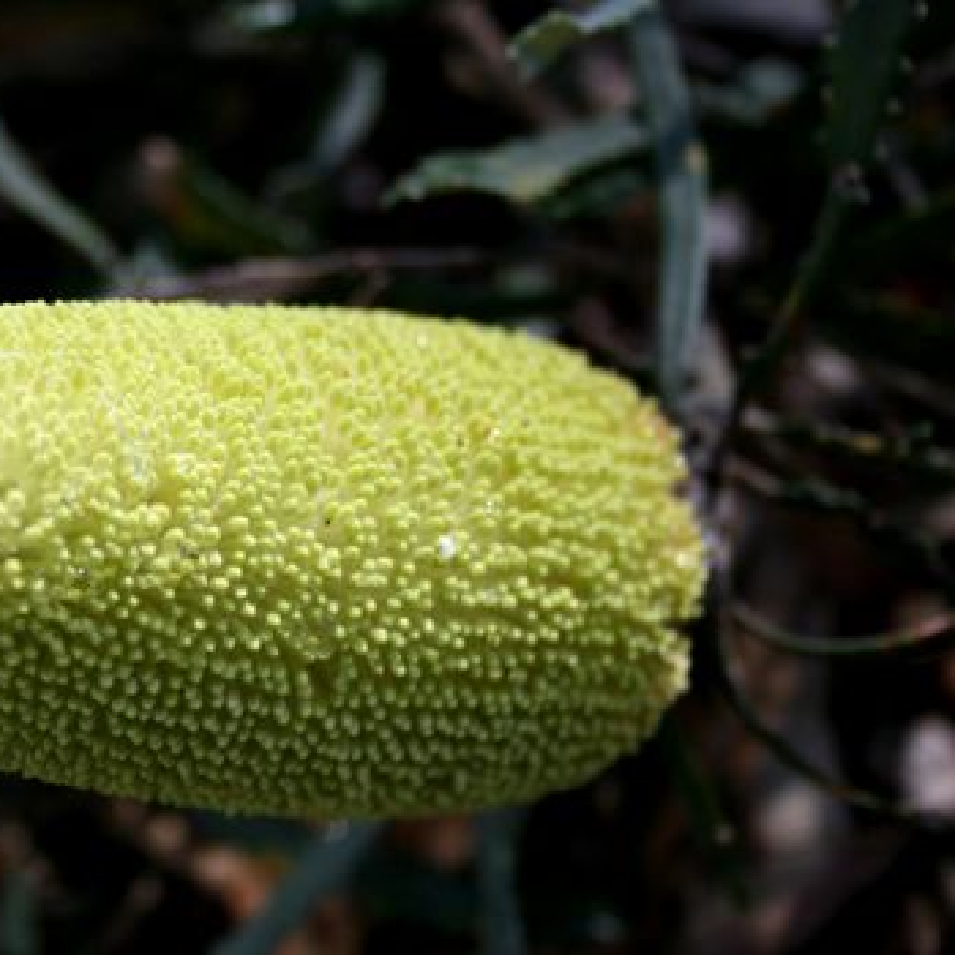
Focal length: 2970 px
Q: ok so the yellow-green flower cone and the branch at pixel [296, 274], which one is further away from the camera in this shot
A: branch
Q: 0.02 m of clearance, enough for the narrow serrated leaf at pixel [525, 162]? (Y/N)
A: Y.
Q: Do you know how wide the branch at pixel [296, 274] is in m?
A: 0.004
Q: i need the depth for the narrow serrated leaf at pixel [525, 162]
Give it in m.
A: 0.419
